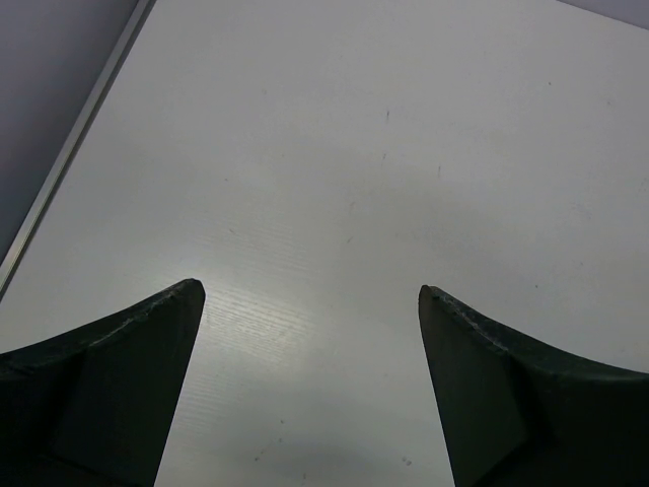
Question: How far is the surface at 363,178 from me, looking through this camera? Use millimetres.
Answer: Approx. 426 millimetres

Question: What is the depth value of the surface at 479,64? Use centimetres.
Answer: Approx. 48.8 centimetres

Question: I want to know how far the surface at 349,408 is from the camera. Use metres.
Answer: Approx. 0.360 metres

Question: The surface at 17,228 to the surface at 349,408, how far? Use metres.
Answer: Approx. 0.368 metres

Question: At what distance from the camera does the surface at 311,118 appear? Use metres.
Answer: Approx. 0.438 metres

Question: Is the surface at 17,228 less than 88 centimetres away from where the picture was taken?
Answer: Yes

